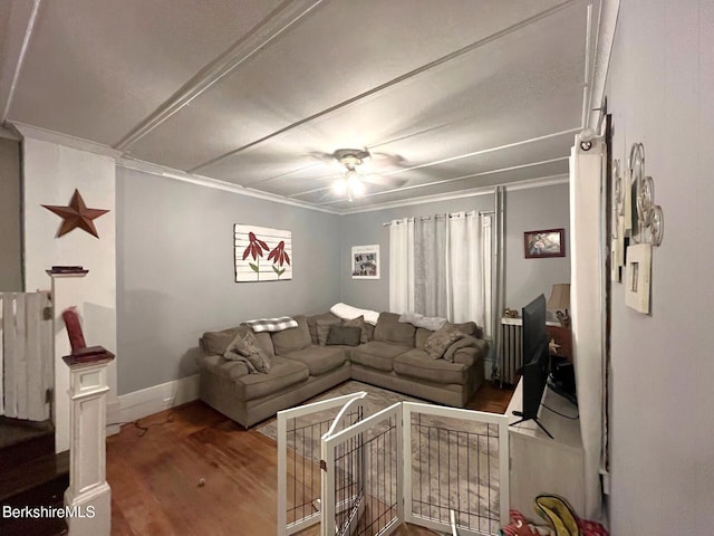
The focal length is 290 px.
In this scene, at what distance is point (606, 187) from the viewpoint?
148cm

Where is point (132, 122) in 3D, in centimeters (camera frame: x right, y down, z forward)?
(-167, -108, 218)

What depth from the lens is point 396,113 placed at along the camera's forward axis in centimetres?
202

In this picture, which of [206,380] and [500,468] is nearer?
[500,468]

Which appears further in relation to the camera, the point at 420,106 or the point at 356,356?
the point at 356,356

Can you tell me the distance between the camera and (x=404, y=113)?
2.02 m

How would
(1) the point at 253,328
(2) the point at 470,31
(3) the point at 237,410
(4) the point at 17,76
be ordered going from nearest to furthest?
(2) the point at 470,31 → (4) the point at 17,76 → (3) the point at 237,410 → (1) the point at 253,328

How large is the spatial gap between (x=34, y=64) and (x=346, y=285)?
14.2ft

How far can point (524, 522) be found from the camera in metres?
1.42

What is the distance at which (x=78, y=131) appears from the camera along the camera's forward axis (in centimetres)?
230

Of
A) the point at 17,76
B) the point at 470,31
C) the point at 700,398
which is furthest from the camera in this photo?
the point at 17,76

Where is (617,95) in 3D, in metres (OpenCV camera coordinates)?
(1.08, -0.71, 1.21)

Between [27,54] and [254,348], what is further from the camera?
[254,348]

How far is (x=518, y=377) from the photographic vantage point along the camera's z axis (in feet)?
11.7

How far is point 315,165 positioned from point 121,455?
10.0 feet

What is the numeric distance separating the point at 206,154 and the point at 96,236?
1202 mm

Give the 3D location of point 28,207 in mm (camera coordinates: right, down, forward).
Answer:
(-2564, -474, 2287)

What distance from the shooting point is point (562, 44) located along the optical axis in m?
1.39

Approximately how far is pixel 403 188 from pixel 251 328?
265cm

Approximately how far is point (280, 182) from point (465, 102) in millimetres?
2427

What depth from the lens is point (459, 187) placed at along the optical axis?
3.86m

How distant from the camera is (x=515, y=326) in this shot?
356 centimetres

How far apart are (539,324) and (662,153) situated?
1709 millimetres
